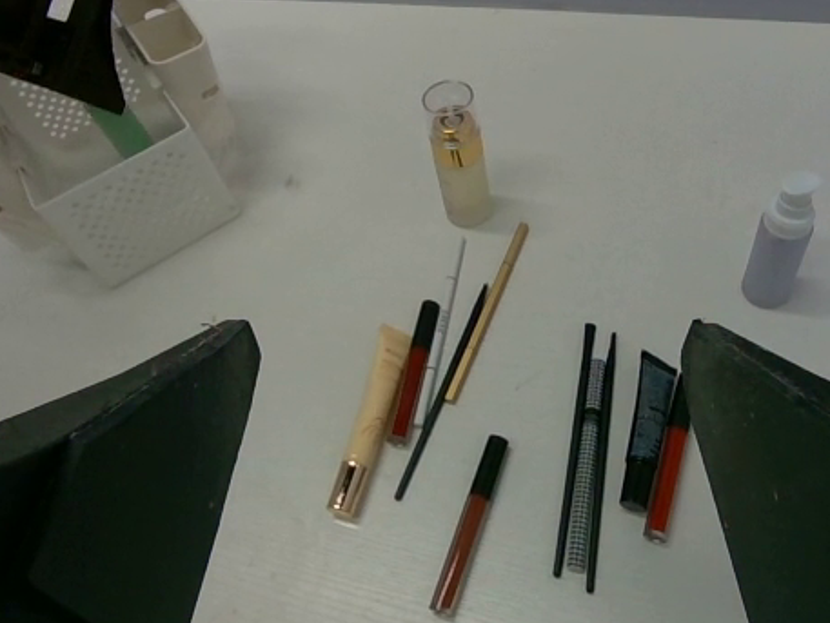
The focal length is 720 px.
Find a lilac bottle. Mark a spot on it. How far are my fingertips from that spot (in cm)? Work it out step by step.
Where the fingertips would meet: at (463, 337), depth ≈ 14.9 cm
Lilac bottle: at (787, 220), depth ≈ 41.8 cm
Forward = object depth - fingertip depth = 41.8 - 14.9 = 26.9 cm
Right of the fingertips ≈ 19.0 cm
Down from the fingertips ≈ -3.1 cm
Total distance = sqrt(forward^2 + right^2 + down^2) = sqrt(26.9^2 + 19.0^2 + (-3.1)^2) = 33.1 cm
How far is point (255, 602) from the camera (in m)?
0.405
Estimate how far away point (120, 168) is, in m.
0.501
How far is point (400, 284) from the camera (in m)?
0.528
